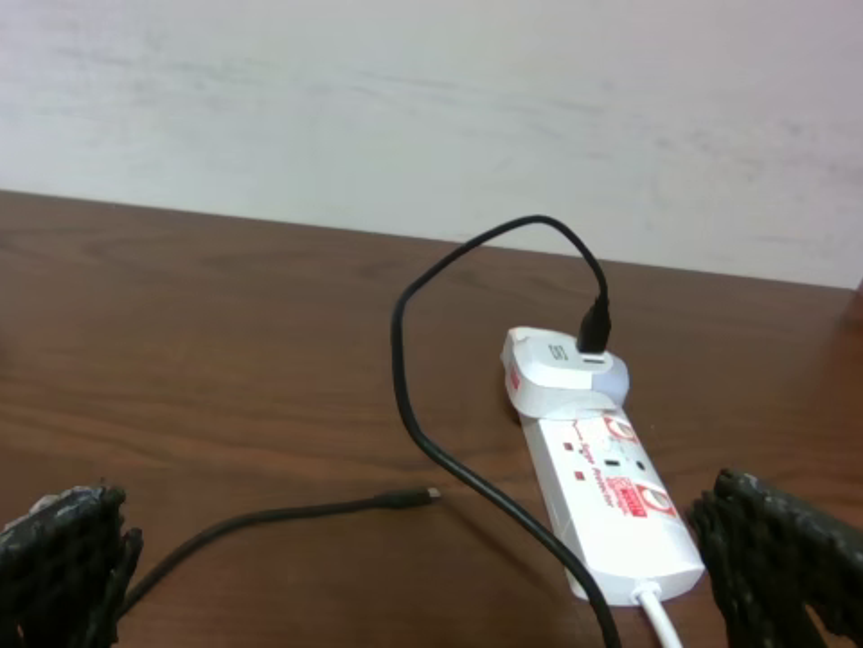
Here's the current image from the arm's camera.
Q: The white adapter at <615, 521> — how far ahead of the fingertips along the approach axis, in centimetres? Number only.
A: 14.9
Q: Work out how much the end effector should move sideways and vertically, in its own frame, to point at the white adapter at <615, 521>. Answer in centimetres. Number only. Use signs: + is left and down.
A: [-10.7, 13.8]
